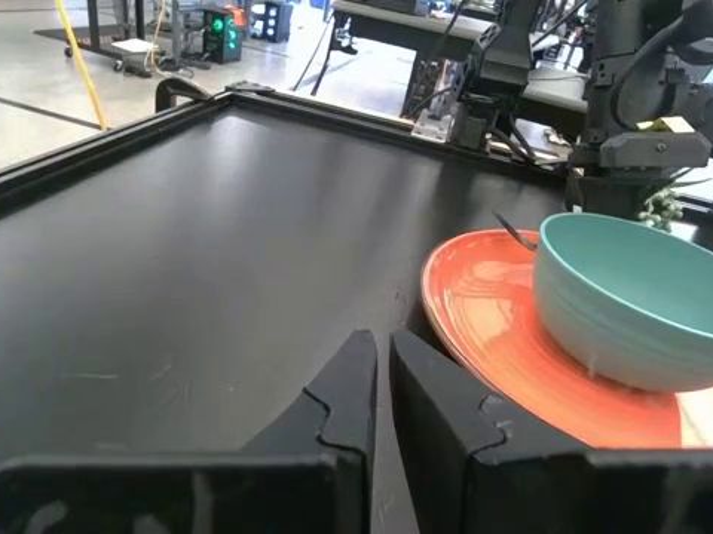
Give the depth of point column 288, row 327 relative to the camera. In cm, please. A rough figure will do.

32 centimetres

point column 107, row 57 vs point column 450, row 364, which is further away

Point column 107, row 57

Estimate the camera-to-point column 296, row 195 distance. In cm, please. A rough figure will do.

50 centimetres

